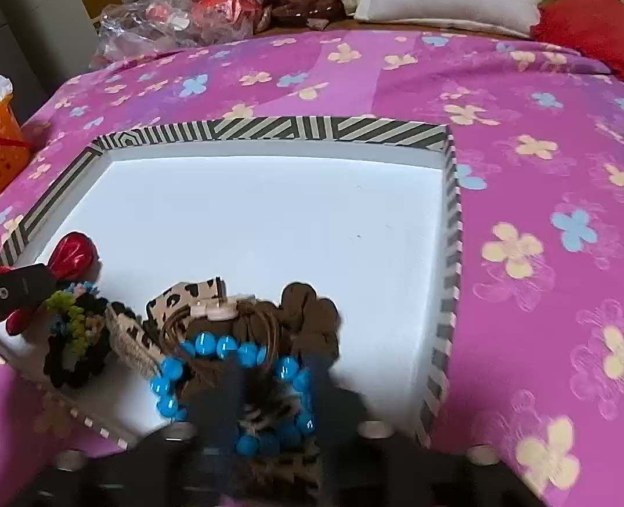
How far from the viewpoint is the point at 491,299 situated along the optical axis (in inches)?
6.76

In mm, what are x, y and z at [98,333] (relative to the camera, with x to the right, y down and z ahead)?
(-123, 46, 177)

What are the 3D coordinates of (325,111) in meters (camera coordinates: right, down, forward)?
(0.015, -0.124, 0.298)

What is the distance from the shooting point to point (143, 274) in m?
0.217

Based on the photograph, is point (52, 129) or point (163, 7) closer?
point (52, 129)

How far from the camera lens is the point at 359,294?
184 millimetres

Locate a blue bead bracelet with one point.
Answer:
[201, 344]

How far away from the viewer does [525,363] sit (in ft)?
0.480

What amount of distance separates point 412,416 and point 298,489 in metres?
0.054

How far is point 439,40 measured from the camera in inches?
16.29

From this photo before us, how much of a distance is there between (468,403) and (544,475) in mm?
54

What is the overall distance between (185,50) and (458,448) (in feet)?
2.490

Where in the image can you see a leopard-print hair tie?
(187,295)

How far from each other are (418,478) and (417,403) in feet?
0.247

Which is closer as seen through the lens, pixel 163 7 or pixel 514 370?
pixel 514 370

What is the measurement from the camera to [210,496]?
61 mm

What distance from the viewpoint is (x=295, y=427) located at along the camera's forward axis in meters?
0.129

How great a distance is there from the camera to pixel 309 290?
0.166 meters

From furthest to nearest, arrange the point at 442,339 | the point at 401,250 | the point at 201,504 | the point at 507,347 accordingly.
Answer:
the point at 401,250 > the point at 507,347 > the point at 442,339 > the point at 201,504
